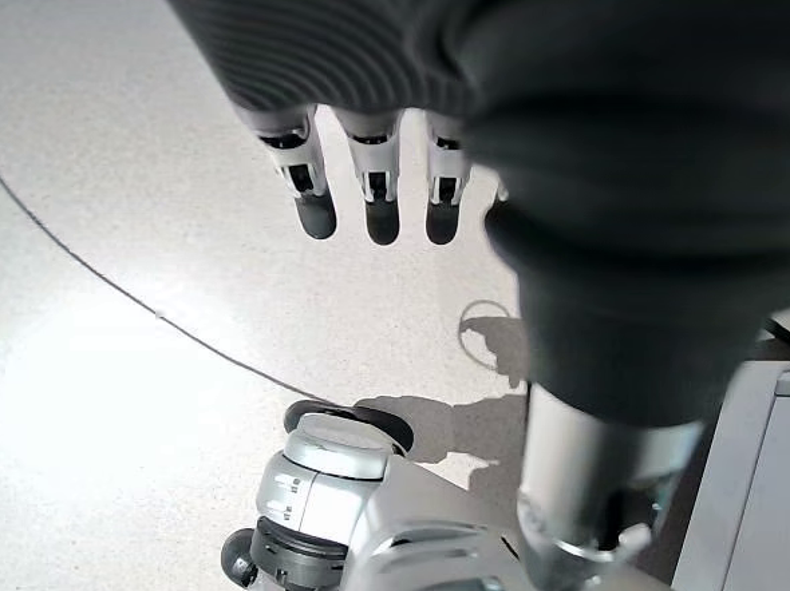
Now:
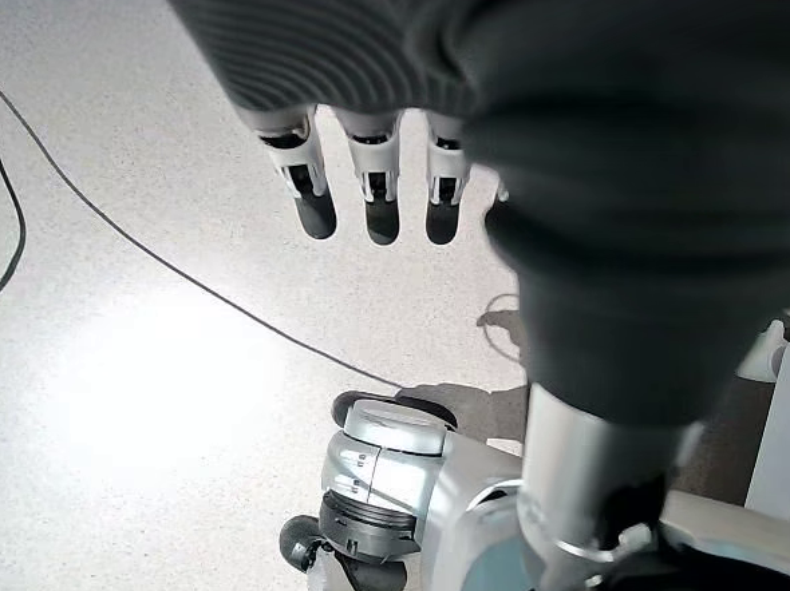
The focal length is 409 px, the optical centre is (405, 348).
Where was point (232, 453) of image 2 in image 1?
[174, 462]
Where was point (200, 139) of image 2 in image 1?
[155, 133]
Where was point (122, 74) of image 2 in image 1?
[75, 61]
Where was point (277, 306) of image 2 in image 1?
[231, 310]
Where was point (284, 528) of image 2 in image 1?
[227, 542]
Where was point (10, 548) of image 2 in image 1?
out of view
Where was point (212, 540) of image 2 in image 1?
[148, 553]
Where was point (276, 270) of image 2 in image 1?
[231, 272]
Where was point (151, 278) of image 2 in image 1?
[96, 275]
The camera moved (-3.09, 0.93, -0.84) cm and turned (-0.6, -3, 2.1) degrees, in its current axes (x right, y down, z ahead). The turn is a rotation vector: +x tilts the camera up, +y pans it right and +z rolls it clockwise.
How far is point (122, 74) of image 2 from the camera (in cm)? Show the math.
Match in image 1: (75, 61)
Lens distortion: too large to triangulate
Depth ~ 62.0 cm
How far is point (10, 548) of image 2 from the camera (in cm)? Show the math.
Match in image 1: out of view, so can't triangulate
Depth ~ 57.0 cm
